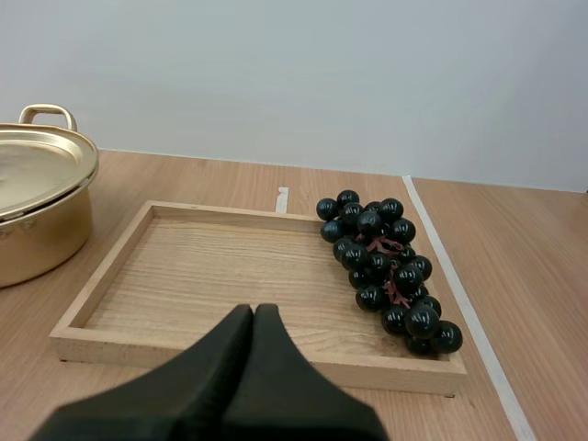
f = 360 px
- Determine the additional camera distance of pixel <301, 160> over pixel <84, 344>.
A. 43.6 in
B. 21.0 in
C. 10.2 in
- C
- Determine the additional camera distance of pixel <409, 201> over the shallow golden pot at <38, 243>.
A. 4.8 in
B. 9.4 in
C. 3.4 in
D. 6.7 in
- D
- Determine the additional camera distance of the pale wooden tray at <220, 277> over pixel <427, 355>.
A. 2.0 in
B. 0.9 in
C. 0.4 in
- A
